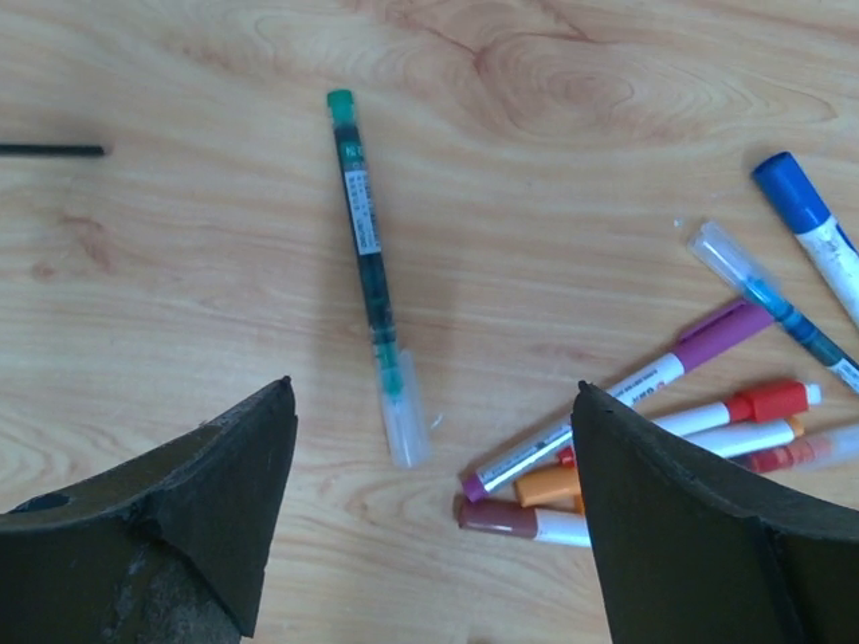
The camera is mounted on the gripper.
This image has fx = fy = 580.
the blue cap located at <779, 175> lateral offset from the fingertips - right: 13.3cm
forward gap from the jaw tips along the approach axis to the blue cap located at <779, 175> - 10.8cm
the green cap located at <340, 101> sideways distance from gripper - left: 3.5cm
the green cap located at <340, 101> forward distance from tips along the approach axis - 11.3cm
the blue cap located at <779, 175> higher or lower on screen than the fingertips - higher
